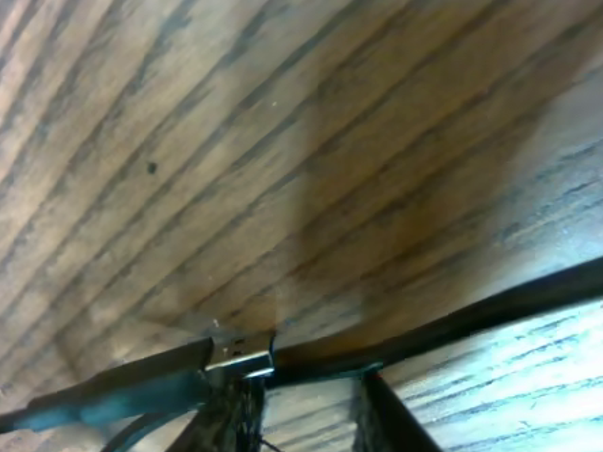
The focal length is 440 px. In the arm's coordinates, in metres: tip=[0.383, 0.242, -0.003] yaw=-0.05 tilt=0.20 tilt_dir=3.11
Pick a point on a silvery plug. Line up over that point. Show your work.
Silvery plug: pixel (239, 354)
Spot straight below the gripper: (316, 383)
Error right in the image ≈ -0.016 m
Error up in the image ≈ 0.007 m
Image right, in the arm's axes = (cos(yaw), sin(yaw)) = (cos(-0.05), sin(-0.05)) = (0.999, -0.050)
Image up, in the arm's axes = (-sin(yaw), cos(yaw)) = (0.050, 0.999)
Move = error right · image right + error up · image up = -0.016 · (0.999, -0.050) + 0.007 · (0.050, 0.999) = (-0.016, 0.008) m
New position = tip + move = (0.383, 0.242) + (-0.016, 0.008) = (0.367, 0.250) m
Length of the move = √((-0.016)² + 0.008²) = 0.018 m
Already lined up (within 0.02 m)? 0.018 < 0.02, so yes
